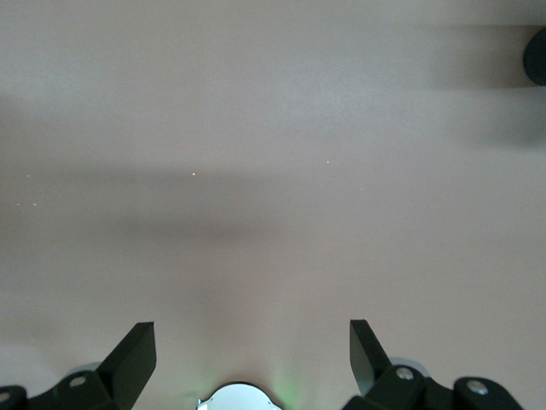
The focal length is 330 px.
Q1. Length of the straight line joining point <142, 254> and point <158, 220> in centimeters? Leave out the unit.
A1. 7.9

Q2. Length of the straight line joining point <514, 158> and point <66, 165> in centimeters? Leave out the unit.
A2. 82.6

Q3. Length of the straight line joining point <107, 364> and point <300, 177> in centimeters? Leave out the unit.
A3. 51.7

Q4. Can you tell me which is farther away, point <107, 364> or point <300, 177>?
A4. point <300, 177>

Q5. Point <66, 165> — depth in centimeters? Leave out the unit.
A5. 61.1

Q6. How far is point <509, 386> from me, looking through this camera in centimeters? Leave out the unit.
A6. 70.7

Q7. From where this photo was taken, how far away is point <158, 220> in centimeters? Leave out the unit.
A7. 63.3

